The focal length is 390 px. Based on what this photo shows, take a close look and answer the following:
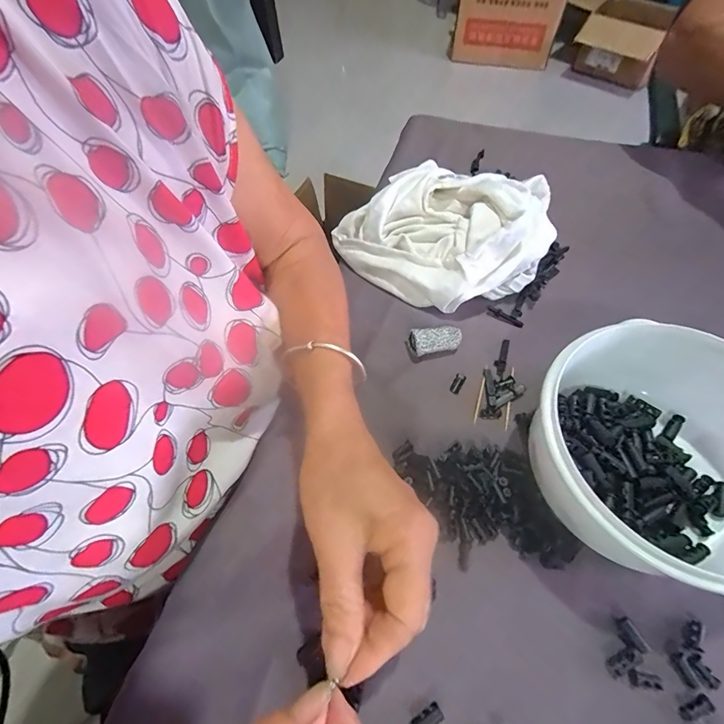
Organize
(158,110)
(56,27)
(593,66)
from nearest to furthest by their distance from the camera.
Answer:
(56,27)
(158,110)
(593,66)

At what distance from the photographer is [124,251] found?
178mm

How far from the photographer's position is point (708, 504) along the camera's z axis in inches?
10.46

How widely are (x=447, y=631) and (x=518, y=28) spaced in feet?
6.61

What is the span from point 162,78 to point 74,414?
162 millimetres

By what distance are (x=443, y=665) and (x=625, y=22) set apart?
74.87 inches

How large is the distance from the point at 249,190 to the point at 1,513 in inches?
8.88

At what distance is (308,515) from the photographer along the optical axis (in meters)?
0.20

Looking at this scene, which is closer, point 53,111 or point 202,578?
point 53,111

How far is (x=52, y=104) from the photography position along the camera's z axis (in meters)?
0.15

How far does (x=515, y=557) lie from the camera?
0.27 meters

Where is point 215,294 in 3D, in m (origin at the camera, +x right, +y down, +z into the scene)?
(-0.089, -0.041, 0.235)

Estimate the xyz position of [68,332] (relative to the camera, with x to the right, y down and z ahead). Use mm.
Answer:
(-123, -13, 162)

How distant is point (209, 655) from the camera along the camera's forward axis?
240mm

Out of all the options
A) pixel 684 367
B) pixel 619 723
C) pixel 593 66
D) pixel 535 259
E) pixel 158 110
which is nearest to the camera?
pixel 158 110

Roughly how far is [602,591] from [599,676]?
0.05m

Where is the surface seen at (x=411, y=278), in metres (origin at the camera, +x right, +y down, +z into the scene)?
(0.048, -0.081, 0.372)

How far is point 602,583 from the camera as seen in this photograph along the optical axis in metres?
0.26

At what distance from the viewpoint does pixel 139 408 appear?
0.21 metres

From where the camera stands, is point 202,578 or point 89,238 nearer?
point 89,238

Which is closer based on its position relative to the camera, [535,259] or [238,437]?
[238,437]

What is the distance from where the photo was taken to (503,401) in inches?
12.79

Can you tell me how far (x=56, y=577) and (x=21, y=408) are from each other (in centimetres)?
10.7
